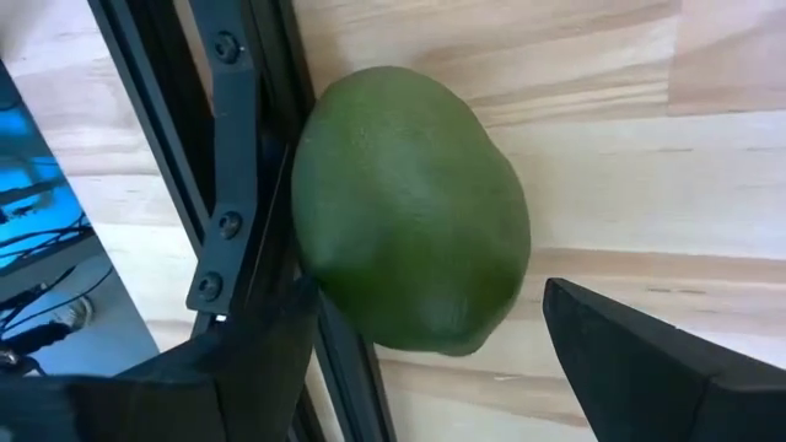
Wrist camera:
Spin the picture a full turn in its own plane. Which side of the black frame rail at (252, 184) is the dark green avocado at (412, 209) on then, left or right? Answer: Right.
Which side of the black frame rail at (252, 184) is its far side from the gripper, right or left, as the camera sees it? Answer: Left.
